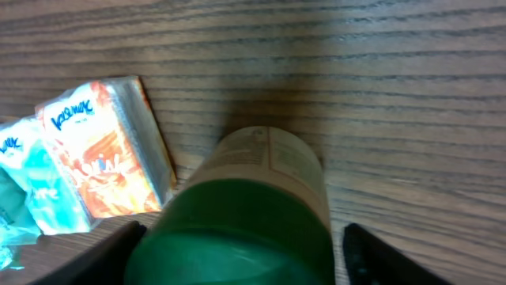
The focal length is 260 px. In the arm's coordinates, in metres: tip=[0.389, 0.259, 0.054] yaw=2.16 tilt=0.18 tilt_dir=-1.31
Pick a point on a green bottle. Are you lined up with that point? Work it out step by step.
Green bottle: pixel (239, 233)
Going straight down, the gripper lands at: (268, 164)
Offset right in the picture ≈ 0.002 m
Offset up in the picture ≈ 0.023 m (measured parallel to the ground, though from here the point appears below the landing spot)
Picture right, in the arm's axes = (cos(yaw), sin(yaw)) = (cos(2.16), sin(2.16)) = (-0.556, 0.831)
Picture up, in the arm's axes = (-sin(yaw), cos(yaw)) = (-0.831, -0.556)
Move = offset right × picture right + offset up × picture up = 0.002 × (-0.556, 0.831) + 0.023 × (-0.831, -0.556) = (-0.020, -0.011) m
Target = tip + move = (0.389, 0.259) + (-0.020, -0.011) = (0.369, 0.248) m
Length of the move = √((-0.020)² + (-0.011)²) = 0.023 m
Lined up (within 0.02 m)? 0.023 ≥ 0.02, so no
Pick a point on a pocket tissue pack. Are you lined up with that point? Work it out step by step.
Pocket tissue pack: pixel (104, 142)
Going straight down, the gripper lands at: (268, 164)
Offset right in the picture ≈ -0.081 m
Offset up in the picture ≈ 0.019 m
Picture right, in the arm's axes = (cos(yaw), sin(yaw)) = (cos(2.16), sin(2.16)) = (-0.556, 0.831)
Picture up, in the arm's axes = (-sin(yaw), cos(yaw)) = (-0.831, -0.556)
Move = offset right × picture right + offset up × picture up = -0.081 × (-0.556, 0.831) + 0.019 × (-0.831, -0.556) = (0.029, -0.078) m
Target = tip + move = (0.389, 0.259) + (0.029, -0.078) = (0.418, 0.181) m
Length of the move = √(0.029² + (-0.078)²) = 0.083 m
Lined up (within 0.02 m)? 0.083 ≥ 0.02, so no
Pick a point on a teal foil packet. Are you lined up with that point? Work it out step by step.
Teal foil packet: pixel (57, 208)
Going straight down, the gripper lands at: (268, 164)
Offset right in the picture ≈ -0.123 m
Offset up in the picture ≈ -0.026 m
Picture right, in the arm's axes = (cos(yaw), sin(yaw)) = (cos(2.16), sin(2.16)) = (-0.556, 0.831)
Picture up, in the arm's axes = (-sin(yaw), cos(yaw)) = (-0.831, -0.556)
Move = offset right × picture right + offset up × picture up = -0.123 × (-0.556, 0.831) + (-0.026) × (-0.831, -0.556) = (0.090, -0.088) m
Target = tip + move = (0.389, 0.259) + (0.090, -0.088) = (0.479, 0.171) m
Length of the move = √(0.090² + (-0.088)²) = 0.126 m
Lined up (within 0.02 m)? 0.126 ≥ 0.02, so no
